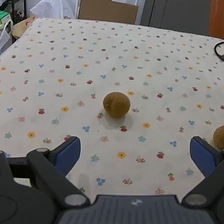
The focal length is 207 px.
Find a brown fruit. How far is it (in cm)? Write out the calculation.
Position in the image: (116, 104)
Endpoints: (103, 105), (130, 105)
Size in pixels = 130 - 103 = 27 px
Real size ~ 2.8 cm
Distance = focal length * real size / size in pixels = 207 * 2.8 / 27 = 21.5 cm
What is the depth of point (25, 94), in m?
0.214
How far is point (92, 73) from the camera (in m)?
0.266
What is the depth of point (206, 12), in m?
1.529
